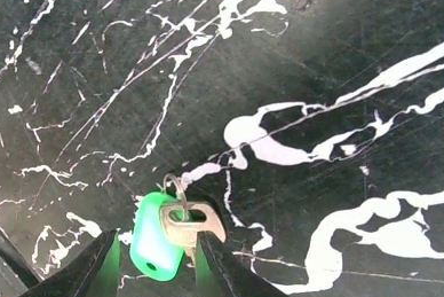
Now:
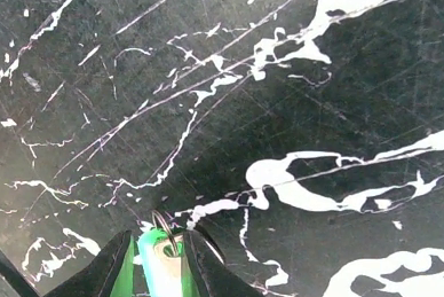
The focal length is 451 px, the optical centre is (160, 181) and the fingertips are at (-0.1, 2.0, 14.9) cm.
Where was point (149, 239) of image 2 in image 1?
[154, 201]
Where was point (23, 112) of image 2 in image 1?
[27, 97]
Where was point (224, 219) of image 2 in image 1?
[209, 184]
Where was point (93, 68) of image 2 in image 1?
[85, 45]
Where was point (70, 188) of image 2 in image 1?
[71, 169]
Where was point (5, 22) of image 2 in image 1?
[9, 10]
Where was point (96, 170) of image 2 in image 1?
[93, 147]
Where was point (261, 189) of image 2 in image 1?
[239, 148]
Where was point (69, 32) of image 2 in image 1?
[63, 13]
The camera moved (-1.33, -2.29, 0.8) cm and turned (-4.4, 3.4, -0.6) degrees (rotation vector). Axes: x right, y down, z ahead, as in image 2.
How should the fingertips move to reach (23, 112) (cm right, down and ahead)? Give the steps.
In image 1: (27, 97)
Lens distortion: small
Corrected for the turn = (27, 97) rotated by (4.4, -3.4, 0.6) degrees = (-4, 57)
Shift in y = 57 - 112 = -55 px
Pixels from centre = 57 - 181 = -124 px
Depth = (focal length * move down - pixels from centre * move ahead) / shift = (451 * (-2.29) - (-124) * 0.8) / (-55) = (-1032.79 - (-99.2)) / (-55) = -933.59 / (-55) = 17.0 cm
Right of the camera = (x - centre x) * depth / focal length = (23 - 160) * 17.0 / 451 = -5.2 cm
Down from the camera = (y - centre y) * depth / focal length = (112 - 181) * 17.0 / 451 = -2.6 cm
Offset = (right, down, depth) - fingertips = (-5.2, -2.6, 17.0) - (-0.1, 2.0, 14.9) = (-5.1, -4.6, 2.1) cm
If I closed now, would that point be between the fingertips? no
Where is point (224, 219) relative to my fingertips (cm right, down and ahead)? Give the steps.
In image 1: (209, 184)
Lens distortion: small
Corrected for the turn = (209, 184) rotated by (4.4, -3.4, 0.6) degrees = (182, 150)
Shift in y = 150 - 219 = -69 px
Pixels from centre = 150 - 181 = -31 px
Depth = (focal length * move down - pixels from centre * move ahead) / shift = (451 * (-2.29) - (-31) * 0.8) / (-69) = (-1032.79 - (-24.8)) / (-69) = -1007.99 / (-69) = 14.6 cm
Right of the camera = (x - centre x) * depth / focal length = (224 - 160) * 14.6 / 451 = 2.1 cm
Down from the camera = (y - centre y) * depth / focal length = (219 - 181) * 14.6 / 451 = 1.2 cm
Offset = (right, down, depth) - fingertips = (2.1, 1.2, 14.6) - (-0.1, 2.0, 14.9) = (2.2, -0.8, -0.3) cm
If I closed now, would that point be between the fingertips? maybe
